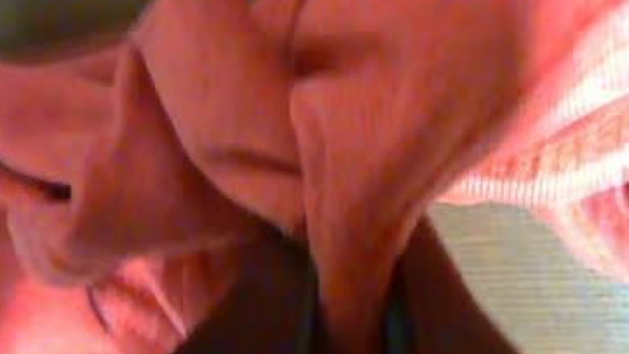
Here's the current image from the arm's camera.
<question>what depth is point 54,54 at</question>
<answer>0.129 m</answer>
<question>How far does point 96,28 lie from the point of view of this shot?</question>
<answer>0.123 m</answer>
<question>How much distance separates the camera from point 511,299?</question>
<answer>0.132 m</answer>
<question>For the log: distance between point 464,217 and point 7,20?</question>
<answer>0.112 m</answer>
